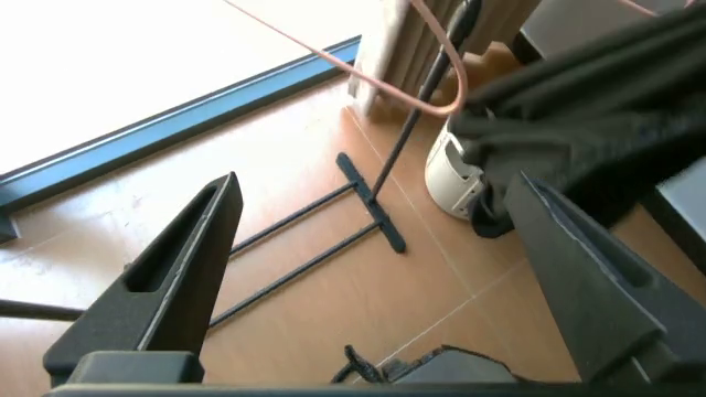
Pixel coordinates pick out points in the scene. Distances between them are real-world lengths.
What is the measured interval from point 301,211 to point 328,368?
0.49 meters

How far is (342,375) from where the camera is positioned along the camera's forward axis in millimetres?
1010

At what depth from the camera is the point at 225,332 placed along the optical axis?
1054mm

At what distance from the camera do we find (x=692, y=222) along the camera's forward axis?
4.331ft

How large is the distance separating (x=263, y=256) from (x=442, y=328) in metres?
0.61

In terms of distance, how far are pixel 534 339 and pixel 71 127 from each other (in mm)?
1673

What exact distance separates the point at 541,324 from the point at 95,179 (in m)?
1.56

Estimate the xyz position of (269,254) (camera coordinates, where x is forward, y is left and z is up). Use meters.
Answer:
(1.153, 0.251, -0.184)

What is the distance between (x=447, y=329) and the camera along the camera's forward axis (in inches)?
44.09

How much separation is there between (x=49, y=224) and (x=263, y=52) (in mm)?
939

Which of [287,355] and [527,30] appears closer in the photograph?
[287,355]

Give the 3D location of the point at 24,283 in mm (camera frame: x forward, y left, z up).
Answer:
(1057, 958, -260)

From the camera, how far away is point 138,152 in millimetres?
1226

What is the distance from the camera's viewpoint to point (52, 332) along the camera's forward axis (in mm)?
1019

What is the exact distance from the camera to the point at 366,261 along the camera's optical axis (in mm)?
1172

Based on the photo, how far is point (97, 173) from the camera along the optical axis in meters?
1.20

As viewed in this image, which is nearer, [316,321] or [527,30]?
[316,321]

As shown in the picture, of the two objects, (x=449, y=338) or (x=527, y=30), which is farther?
(x=527, y=30)

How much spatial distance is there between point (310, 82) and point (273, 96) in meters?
0.16

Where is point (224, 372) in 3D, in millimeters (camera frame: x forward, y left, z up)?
(1015, 351, -501)

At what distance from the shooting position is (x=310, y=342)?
1062 millimetres
